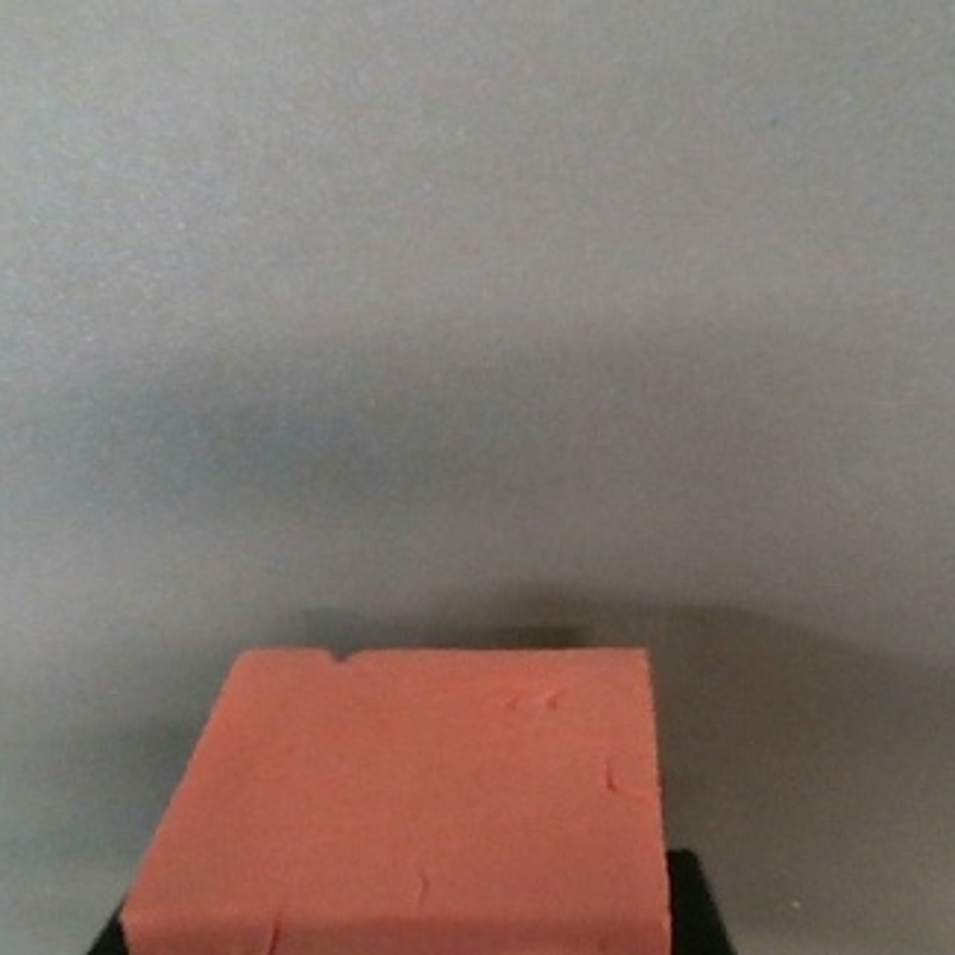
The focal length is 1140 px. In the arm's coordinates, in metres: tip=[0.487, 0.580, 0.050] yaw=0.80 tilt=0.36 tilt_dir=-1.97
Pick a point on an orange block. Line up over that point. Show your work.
Orange block: pixel (396, 909)
Where the gripper would land: (424, 900)
Offset right in the picture: about 0.008 m, after correcting for the viewing angle (in raw pixels, the point is left of the landing spot)
Offset up in the picture: about 0.019 m
Picture right, in the arm's axes = (cos(yaw), sin(yaw)) = (cos(0.80), sin(0.80)) = (0.697, 0.717)
Picture up, in the arm's axes = (-sin(yaw), cos(yaw)) = (-0.717, 0.697)
Move = offset right * picture right + offset up * picture up = 0.008 * (0.697, 0.717) + 0.019 * (-0.717, 0.697) = (-0.008, 0.019) m
New position = tip + move = (0.487, 0.580) + (-0.008, 0.019) = (0.479, 0.599) m
Distance to move = sqrt((-0.008)^2 + 0.019^2) = 0.021 m
Lined up to begin with (within 0.02 m)? 0.021 >= 0.02, so no
